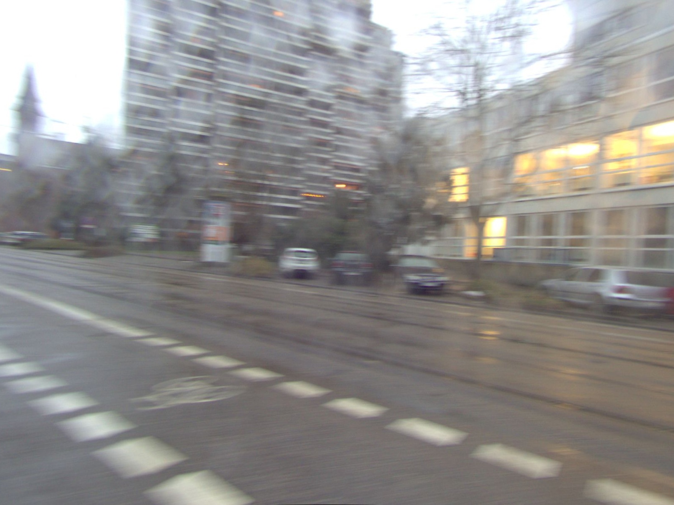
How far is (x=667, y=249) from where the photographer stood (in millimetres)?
18809

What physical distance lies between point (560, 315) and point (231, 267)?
14910 mm

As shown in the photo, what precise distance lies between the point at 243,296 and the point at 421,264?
7.25 m

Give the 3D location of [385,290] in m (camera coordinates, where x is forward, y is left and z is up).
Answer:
(15.12, -1.77, -1.32)

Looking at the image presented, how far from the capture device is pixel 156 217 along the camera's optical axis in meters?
56.2

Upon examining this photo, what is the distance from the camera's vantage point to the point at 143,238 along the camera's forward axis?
149 feet

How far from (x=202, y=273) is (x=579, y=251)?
20.3 m

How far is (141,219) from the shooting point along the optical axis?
45143mm

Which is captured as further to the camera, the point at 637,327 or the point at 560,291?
the point at 560,291

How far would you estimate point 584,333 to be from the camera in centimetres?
830

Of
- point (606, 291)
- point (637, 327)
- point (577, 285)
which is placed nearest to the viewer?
point (637, 327)

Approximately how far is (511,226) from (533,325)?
19.5 meters

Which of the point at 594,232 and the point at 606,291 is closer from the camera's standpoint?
the point at 606,291

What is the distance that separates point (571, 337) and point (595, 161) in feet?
58.8

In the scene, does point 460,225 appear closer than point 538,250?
No

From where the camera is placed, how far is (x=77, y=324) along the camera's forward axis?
660cm

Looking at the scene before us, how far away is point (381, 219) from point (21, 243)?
37.8m

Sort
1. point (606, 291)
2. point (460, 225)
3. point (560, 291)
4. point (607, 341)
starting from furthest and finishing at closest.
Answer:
point (460, 225) → point (560, 291) → point (606, 291) → point (607, 341)

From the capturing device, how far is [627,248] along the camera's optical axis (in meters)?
20.3

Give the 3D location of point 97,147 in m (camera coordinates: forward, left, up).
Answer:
(35.74, 20.84, 8.84)

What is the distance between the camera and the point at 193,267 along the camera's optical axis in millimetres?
22217

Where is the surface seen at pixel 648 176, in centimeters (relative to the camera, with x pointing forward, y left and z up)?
(2003, -1478, 346)

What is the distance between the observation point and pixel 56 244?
40.9 m
